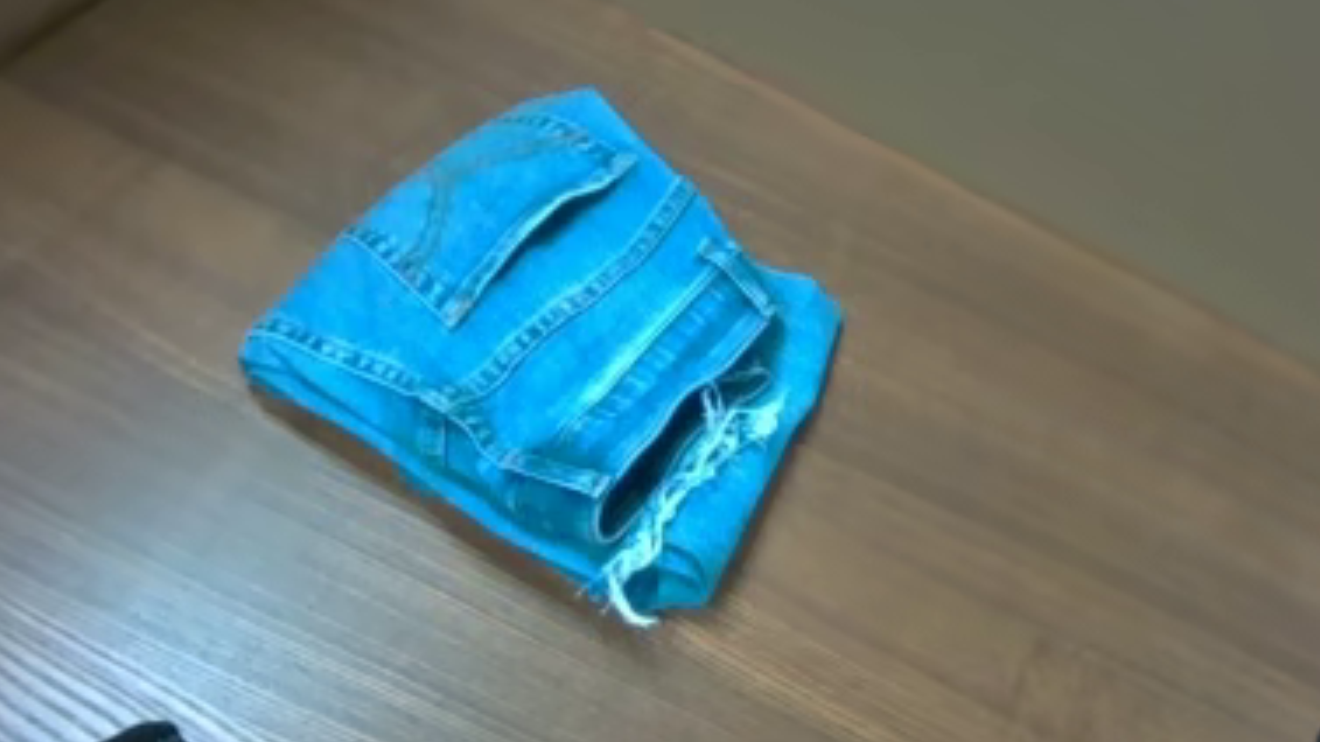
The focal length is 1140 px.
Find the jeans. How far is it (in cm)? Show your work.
Pixel: (551, 344)
Opposite edges: (375, 206), (779, 465)
Apparent span = sqrt((779 - 375)^2 + (465 - 206)^2) = 480 px
Physical span ≈ 23.5 cm
Depth = focal length * physical span / apparent span = 1140 * 23.5 / 480 = 55.8 cm
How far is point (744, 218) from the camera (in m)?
0.683
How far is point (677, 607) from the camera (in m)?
0.534
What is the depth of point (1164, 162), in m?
0.676
